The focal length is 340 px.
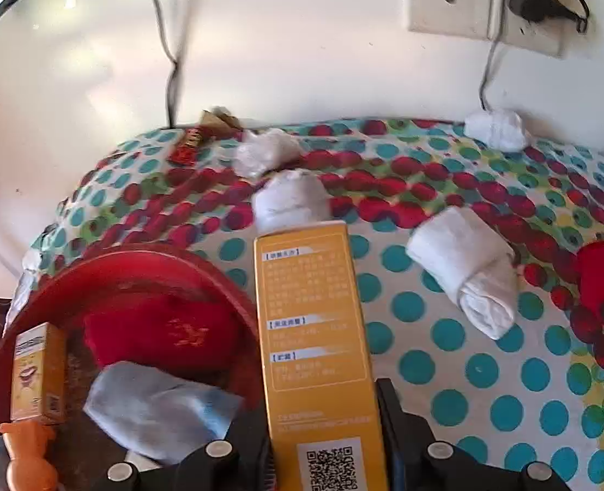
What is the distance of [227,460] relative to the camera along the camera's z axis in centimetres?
6.7

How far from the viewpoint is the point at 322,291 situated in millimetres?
96

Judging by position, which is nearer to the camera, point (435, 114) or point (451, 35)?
point (451, 35)

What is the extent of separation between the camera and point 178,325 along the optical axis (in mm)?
204

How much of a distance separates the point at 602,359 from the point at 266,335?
25.0 cm

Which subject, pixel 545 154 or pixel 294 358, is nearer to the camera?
pixel 294 358

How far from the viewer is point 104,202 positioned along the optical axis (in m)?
0.339

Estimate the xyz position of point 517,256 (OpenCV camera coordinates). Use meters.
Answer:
(0.174, 0.003, 0.233)

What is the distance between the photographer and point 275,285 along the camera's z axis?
99mm

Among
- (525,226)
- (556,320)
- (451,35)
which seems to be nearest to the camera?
(556,320)

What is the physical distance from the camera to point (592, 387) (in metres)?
0.154

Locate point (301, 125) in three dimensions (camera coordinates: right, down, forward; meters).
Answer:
(-0.002, -0.144, 0.385)

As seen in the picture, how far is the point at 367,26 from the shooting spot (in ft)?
0.936

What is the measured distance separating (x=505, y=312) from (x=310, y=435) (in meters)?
0.155

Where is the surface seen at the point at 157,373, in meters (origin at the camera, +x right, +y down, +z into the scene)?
(-0.089, 0.073, 0.177)

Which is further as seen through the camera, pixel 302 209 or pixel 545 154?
pixel 545 154

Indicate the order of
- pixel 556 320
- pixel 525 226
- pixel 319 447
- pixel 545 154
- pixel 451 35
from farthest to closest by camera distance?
pixel 545 154
pixel 451 35
pixel 525 226
pixel 556 320
pixel 319 447

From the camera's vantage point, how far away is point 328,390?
8.3cm

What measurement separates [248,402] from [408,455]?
0.154m

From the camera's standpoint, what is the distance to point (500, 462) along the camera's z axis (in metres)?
0.144

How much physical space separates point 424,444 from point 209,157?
0.364 meters

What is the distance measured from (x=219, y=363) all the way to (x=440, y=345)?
0.484 feet

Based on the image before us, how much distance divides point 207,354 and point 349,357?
13.9 cm
